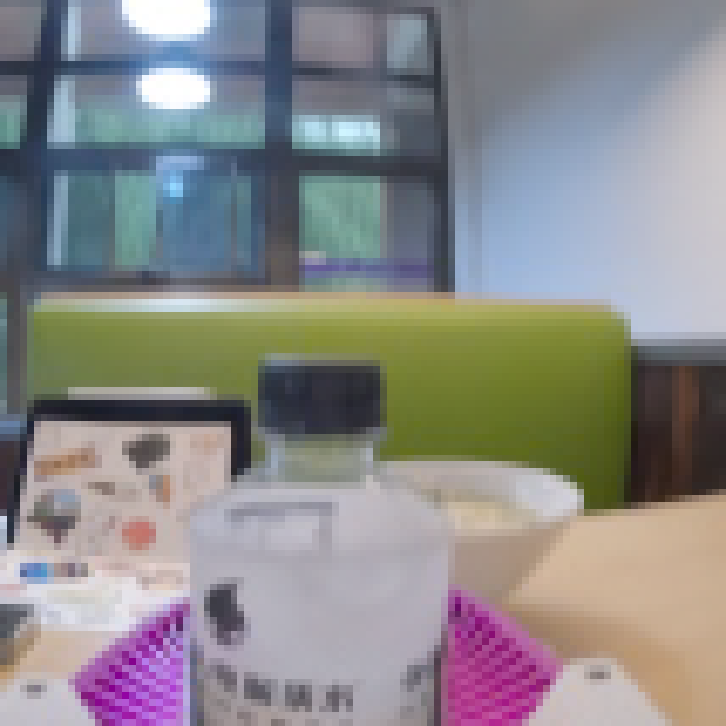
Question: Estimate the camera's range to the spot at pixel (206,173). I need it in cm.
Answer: 296.6 cm

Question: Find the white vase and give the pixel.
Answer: Not in the image

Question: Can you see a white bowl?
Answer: Yep

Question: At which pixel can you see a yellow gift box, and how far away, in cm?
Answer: Can't see any yellow gift box

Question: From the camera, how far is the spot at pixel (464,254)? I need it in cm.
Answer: 325.1 cm

